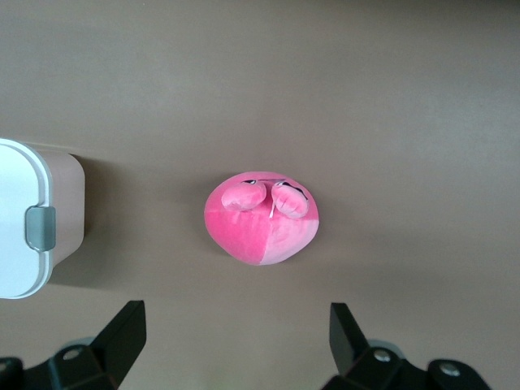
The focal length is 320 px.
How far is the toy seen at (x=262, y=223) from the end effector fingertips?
279 mm away.
